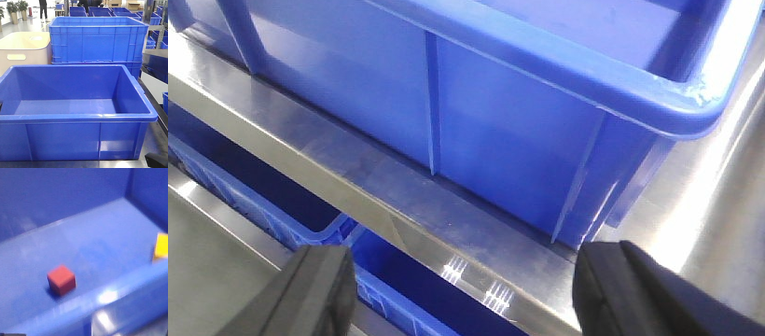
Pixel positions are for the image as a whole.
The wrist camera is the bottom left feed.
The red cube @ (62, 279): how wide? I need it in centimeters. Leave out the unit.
4.7
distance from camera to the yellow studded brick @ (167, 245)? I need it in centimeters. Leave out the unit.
47.3
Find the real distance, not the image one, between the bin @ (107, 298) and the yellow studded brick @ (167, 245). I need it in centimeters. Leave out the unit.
26.4
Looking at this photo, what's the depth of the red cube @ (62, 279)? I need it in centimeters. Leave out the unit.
42.5
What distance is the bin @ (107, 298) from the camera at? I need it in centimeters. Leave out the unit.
25.4
